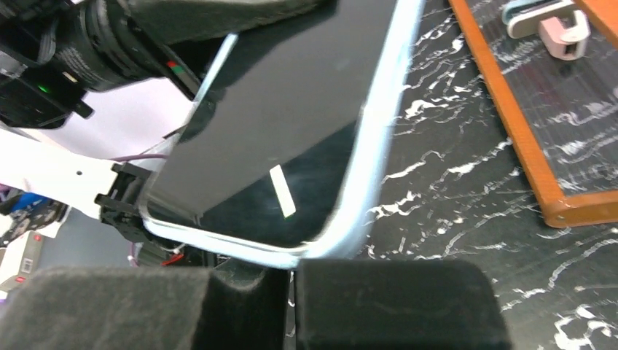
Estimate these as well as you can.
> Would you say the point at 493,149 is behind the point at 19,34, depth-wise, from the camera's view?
Yes.
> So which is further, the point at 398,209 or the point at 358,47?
The point at 398,209.
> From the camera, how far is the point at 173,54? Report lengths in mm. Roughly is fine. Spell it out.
One hundred forty-six millimetres.
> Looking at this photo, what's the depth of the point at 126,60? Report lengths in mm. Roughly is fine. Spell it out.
One hundred eighty-six millimetres.
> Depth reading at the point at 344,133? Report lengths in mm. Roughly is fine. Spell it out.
Seventy-seven millimetres.
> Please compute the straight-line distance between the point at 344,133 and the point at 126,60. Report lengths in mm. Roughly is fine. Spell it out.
One hundred seventy-one millimetres.
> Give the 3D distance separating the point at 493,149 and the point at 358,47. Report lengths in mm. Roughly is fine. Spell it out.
Three hundred forty-eight millimetres.
